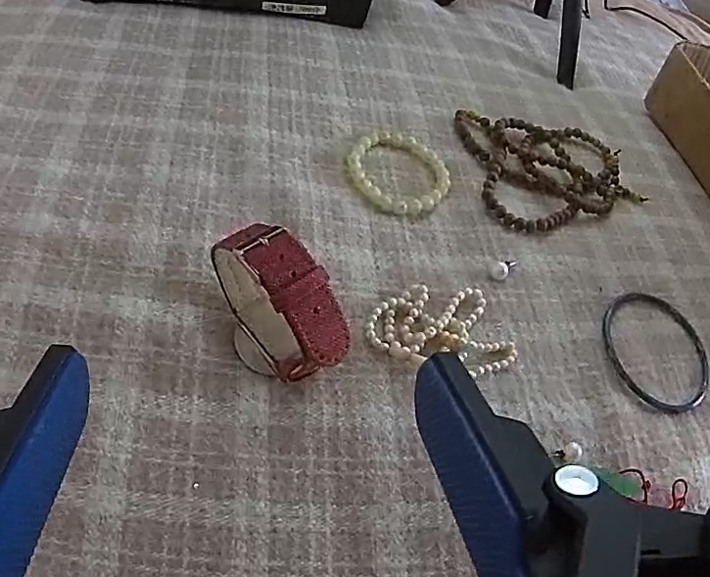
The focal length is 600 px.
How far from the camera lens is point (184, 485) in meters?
0.193

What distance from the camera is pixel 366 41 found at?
15.96 inches

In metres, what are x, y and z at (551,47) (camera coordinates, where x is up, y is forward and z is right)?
(0.203, 0.484, 0.181)

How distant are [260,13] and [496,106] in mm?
182

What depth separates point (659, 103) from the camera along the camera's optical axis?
0.420 metres

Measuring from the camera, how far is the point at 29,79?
0.973 ft

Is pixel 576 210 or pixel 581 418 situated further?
pixel 576 210

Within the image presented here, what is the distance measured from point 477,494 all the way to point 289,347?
122 mm

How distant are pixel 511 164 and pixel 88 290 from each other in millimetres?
246

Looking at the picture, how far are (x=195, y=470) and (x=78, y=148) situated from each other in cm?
17.5

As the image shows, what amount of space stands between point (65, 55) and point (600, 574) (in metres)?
0.371

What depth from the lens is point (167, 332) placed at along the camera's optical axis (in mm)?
227

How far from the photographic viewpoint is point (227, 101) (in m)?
0.324

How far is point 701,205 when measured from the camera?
0.376 meters

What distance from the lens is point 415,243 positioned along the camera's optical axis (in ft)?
0.952

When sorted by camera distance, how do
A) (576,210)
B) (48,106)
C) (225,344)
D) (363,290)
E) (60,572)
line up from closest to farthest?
1. (60,572)
2. (225,344)
3. (363,290)
4. (48,106)
5. (576,210)

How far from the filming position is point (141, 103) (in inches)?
12.02

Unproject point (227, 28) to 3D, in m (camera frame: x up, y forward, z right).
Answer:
(0.177, 0.379, -0.084)

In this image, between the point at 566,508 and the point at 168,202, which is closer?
the point at 566,508

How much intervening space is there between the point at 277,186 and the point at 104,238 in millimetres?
88

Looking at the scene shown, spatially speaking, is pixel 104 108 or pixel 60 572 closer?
pixel 60 572

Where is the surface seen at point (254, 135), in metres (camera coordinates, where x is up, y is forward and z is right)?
(0.081, 0.310, -0.053)

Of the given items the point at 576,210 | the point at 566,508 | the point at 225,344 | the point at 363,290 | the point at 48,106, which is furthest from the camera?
the point at 576,210
